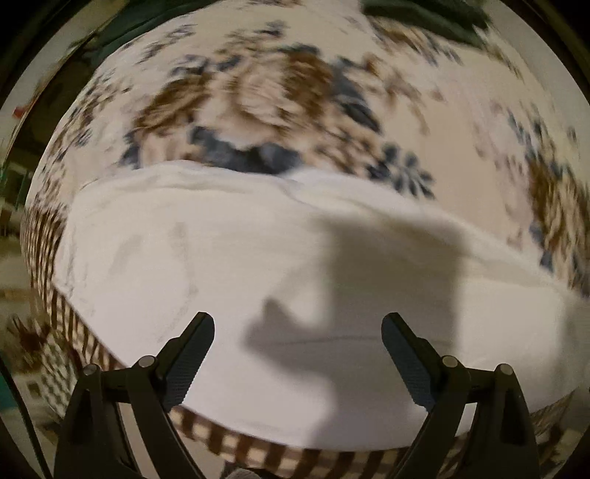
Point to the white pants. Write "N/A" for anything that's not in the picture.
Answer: 235,265
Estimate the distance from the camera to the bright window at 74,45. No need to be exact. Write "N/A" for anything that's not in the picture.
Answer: N/A
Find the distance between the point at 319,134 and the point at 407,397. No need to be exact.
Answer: 31 cm
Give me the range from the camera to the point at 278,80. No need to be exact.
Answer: 25 cm
